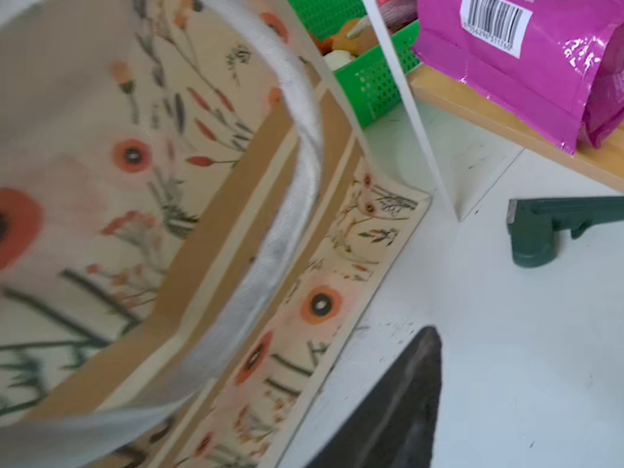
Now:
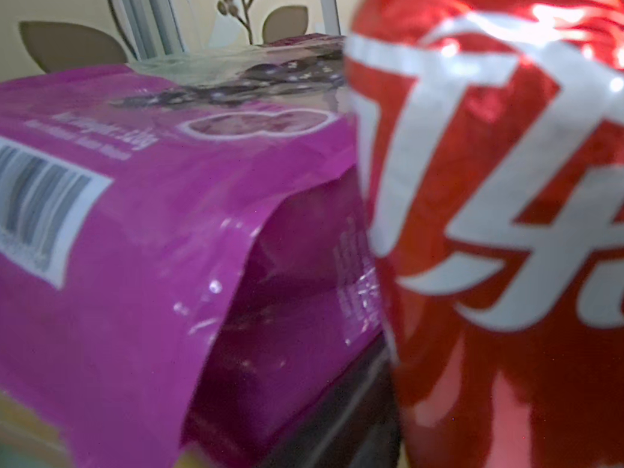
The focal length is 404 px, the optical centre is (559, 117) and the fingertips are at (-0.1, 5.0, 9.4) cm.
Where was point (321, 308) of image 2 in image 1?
[608, 82]
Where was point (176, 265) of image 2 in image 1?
[572, 54]
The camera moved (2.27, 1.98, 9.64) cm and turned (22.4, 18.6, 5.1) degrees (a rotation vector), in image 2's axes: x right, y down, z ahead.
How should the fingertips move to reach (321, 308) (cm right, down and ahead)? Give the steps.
Same point in image 1: (608, 82)
Lens distortion: small
Without the rotation = (608, 82) rotated by (-22.4, -18.6, -5.1) degrees = (477, 248)
Disparity in x = 477 - 321 = 156 px
Pixels from centre = 477 - 559 = -82 px
Depth = (focal length * move right - pixels from centre * move ahead) / disparity = (404 * 2.27 - (-82) * 9.64) / 156 = (917.08 - (-790.48)) / 156 = 1707.56 / 156 = 10.9 cm
Right of the camera ~ -6.4 cm
Down from the camera ~ 4.9 cm
From the fingertips = (right, down, depth) - fingertips = (-6.4, 4.9, 10.9) - (-0.1, 5.0, 9.4) = (-6.3, -0.1, 1.5) cm
Would the fingertips close on that exact spot? no
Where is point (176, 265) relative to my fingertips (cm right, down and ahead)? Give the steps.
Same point in image 1: (572, 54)
Lens distortion: small
Without the rotation = (572, 54) rotated by (-22.4, -18.6, -5.1) degrees = (436, 222)
Disparity in x = 436 - 176 = 260 px
Pixels from centre = 436 - 559 = -123 px
Depth = (focal length * move right - pixels from centre * move ahead) / disparity = (404 * 2.27 - (-123) * 9.64) / 260 = (917.08 - (-1185.72)) / 260 = 2102.8 / 260 = 8.1 cm
Right of the camera ~ -7.8 cm
Down from the camera ~ 2.8 cm
From the fingertips = (right, down, depth) - fingertips = (-7.8, 2.8, 8.1) - (-0.1, 5.0, 9.4) = (-7.7, -2.2, -1.3) cm
Would the fingertips close on that exact spot? no
